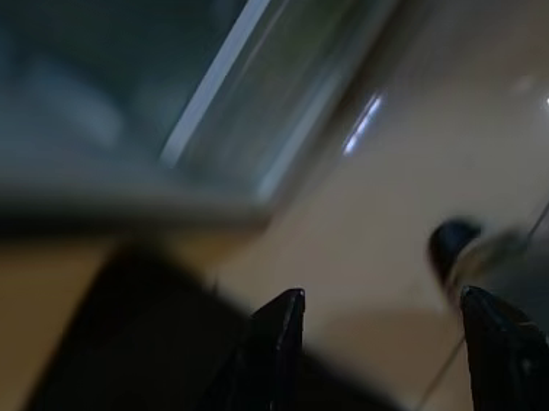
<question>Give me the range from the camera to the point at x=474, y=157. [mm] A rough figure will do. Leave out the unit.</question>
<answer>643</answer>
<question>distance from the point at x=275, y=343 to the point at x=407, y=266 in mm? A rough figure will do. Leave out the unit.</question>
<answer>614</answer>
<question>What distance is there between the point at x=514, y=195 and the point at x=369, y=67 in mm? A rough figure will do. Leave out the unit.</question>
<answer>213</answer>
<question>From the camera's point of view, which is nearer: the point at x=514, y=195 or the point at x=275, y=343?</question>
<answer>point at x=275, y=343</answer>
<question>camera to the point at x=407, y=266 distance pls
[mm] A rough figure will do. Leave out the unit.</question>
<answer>686</answer>
